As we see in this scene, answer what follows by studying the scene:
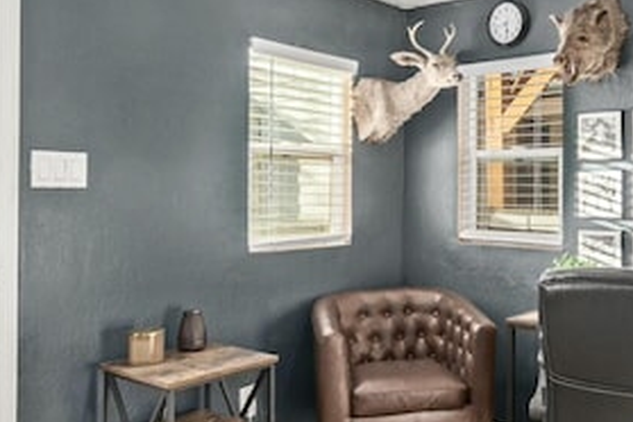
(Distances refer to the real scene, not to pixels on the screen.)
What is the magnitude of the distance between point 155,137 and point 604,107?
204cm

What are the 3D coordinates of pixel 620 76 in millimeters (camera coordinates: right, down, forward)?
(1459, -653, 3195)

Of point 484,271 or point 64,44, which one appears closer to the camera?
point 64,44

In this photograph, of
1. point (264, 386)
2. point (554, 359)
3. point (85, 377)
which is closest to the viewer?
point (554, 359)

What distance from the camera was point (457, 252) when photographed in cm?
394

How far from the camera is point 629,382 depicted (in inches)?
89.0

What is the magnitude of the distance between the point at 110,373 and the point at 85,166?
2.50ft

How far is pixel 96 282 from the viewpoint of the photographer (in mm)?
2948

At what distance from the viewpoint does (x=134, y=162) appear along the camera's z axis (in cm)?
304

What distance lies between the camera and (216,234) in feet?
10.9

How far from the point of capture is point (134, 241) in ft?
10.0

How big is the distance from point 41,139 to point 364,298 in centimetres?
164

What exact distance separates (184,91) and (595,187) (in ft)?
6.36

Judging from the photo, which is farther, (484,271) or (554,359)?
(484,271)

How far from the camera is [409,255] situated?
4.21 metres

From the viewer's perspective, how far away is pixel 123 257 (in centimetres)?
302

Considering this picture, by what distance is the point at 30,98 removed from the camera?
275cm

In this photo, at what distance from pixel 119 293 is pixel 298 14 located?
157 centimetres

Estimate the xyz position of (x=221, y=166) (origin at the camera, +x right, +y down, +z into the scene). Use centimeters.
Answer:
(-39, -20, 334)

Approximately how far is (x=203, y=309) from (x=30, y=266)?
754 mm

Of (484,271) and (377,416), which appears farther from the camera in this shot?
(484,271)

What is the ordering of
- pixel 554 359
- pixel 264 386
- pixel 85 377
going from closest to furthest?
pixel 554 359 < pixel 85 377 < pixel 264 386

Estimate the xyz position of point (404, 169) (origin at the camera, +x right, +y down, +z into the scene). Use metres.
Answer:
(0.54, -0.25, 4.21)
